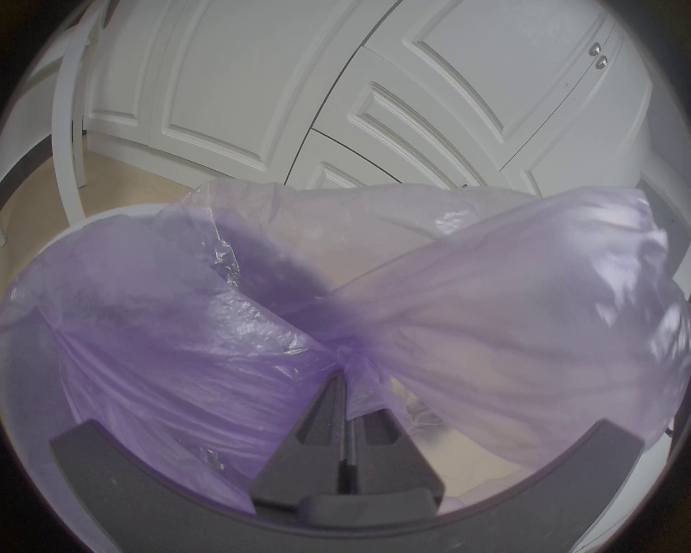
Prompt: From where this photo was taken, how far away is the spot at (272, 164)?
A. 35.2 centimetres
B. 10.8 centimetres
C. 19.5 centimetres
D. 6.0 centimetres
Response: A. 35.2 centimetres

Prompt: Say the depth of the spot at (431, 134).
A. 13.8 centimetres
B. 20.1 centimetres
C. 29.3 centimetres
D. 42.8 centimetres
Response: C. 29.3 centimetres

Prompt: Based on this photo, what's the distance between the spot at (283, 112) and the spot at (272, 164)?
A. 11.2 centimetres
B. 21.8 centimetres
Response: A. 11.2 centimetres

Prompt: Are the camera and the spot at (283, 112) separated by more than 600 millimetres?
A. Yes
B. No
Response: B. No

